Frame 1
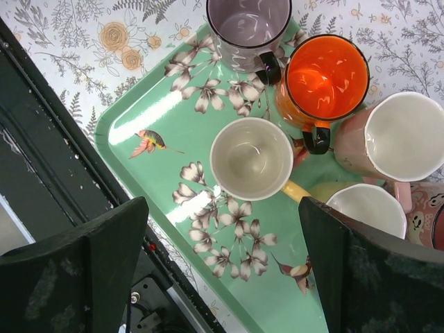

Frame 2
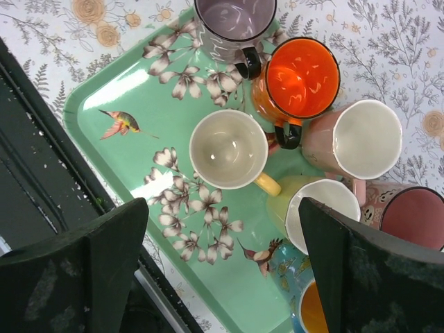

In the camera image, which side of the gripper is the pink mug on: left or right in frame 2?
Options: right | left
right
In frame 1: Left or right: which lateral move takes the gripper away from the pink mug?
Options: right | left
left
